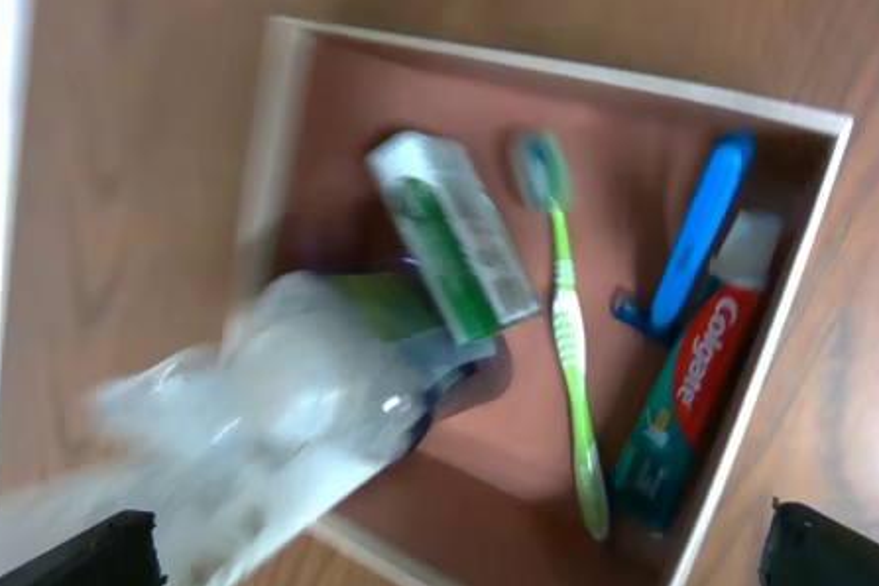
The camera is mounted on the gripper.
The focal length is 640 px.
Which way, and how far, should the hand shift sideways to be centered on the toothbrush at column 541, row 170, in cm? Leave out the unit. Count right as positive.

4.1

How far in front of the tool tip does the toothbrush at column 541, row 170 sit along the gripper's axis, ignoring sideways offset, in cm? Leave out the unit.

20.8

